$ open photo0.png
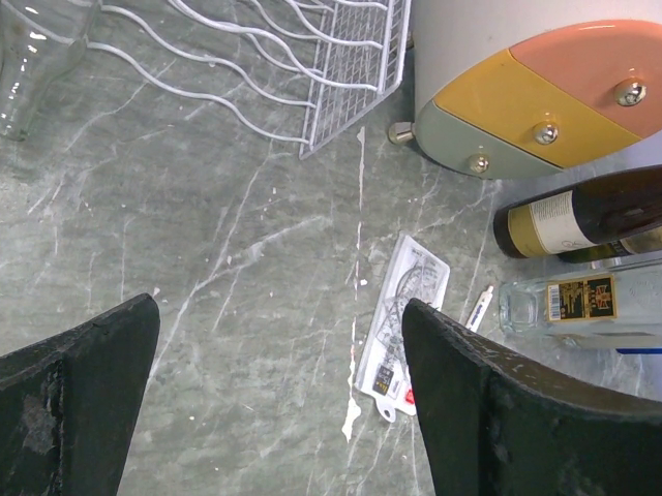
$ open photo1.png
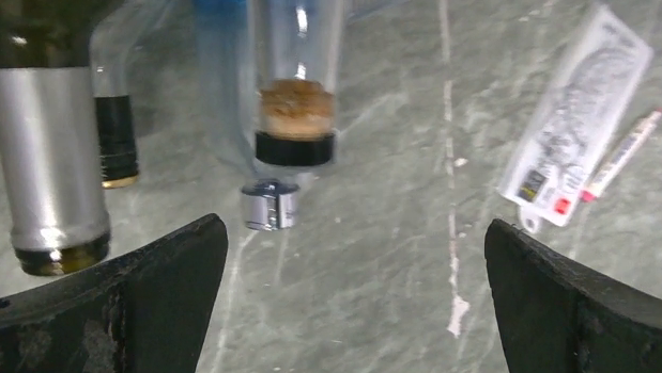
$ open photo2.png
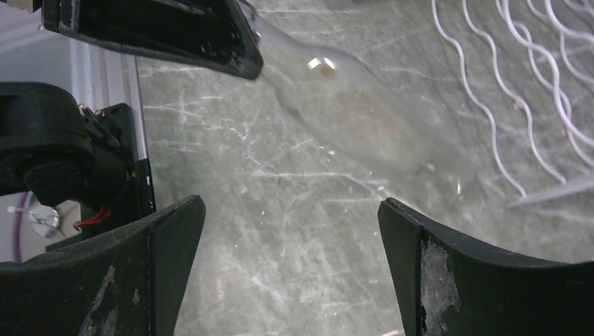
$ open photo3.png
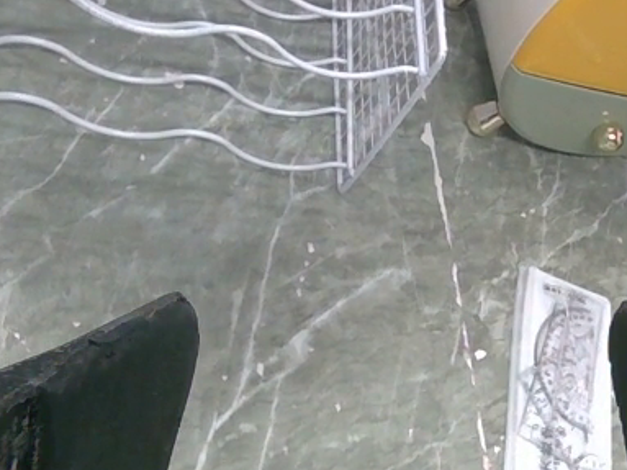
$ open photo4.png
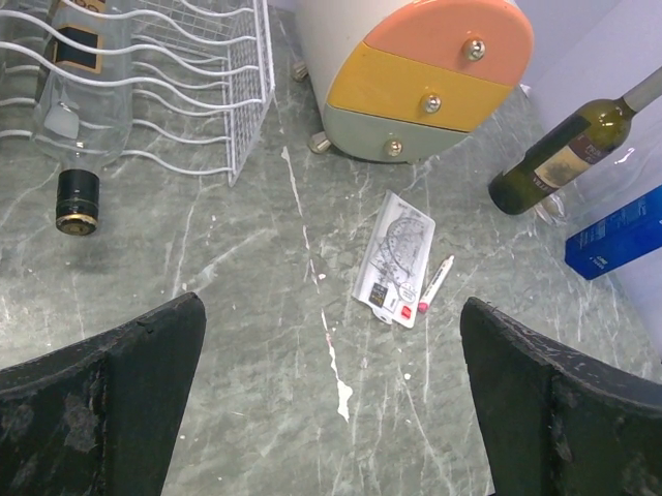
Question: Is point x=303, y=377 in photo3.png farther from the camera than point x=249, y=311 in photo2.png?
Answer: Yes.

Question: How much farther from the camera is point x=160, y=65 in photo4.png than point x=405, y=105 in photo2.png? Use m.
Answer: 0.163

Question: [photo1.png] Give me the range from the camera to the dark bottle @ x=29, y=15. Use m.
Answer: 0.137

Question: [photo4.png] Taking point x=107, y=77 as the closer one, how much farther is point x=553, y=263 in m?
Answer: 0.305

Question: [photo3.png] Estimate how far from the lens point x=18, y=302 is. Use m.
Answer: 0.375

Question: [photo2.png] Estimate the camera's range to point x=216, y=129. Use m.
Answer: 0.371

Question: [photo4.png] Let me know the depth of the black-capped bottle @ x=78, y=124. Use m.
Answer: 0.372

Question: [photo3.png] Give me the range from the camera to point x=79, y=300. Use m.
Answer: 0.384

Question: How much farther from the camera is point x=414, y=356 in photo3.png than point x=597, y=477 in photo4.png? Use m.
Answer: 0.370

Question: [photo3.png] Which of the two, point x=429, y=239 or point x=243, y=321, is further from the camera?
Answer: point x=429, y=239

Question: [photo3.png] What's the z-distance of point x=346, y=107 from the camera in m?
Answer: 0.490

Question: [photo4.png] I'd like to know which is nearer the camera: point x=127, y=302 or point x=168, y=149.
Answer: point x=127, y=302

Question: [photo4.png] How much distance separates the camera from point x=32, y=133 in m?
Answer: 0.392

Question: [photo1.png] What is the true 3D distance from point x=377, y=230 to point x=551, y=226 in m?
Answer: 0.161

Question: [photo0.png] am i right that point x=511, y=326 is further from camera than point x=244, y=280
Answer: Yes.

